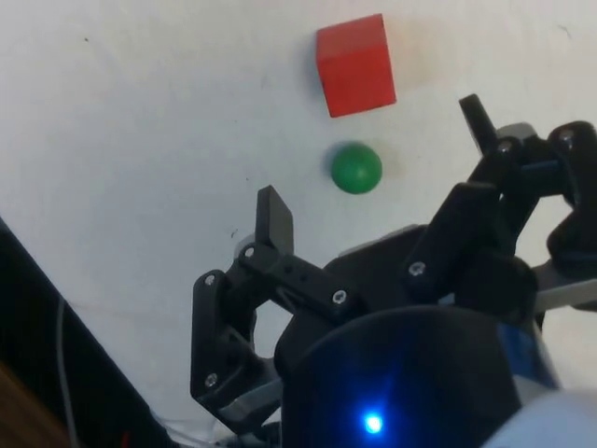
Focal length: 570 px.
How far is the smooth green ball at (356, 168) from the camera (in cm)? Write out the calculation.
Physical size ≈ 4.2 cm
Opposite edges: (339, 187), (374, 151)
Size in the image = √((374 - 339)² + (187 - 151)²) = 50 px
Depth = focal length × physical size / size in the image = 570 × 4.2 / 50 = 47.9 cm
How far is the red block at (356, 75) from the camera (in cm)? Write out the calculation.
Physical size ≈ 6.6 cm
Opposite edges: (345, 22), (365, 111)
Size in the image = √((365 - 345)² + (111 - 22)²) = 91 px
Depth = focal length × physical size / size in the image = 570 × 6.6 / 91 = 41.3 cm
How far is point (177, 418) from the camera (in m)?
0.84
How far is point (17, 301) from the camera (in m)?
0.94
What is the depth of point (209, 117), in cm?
48.2
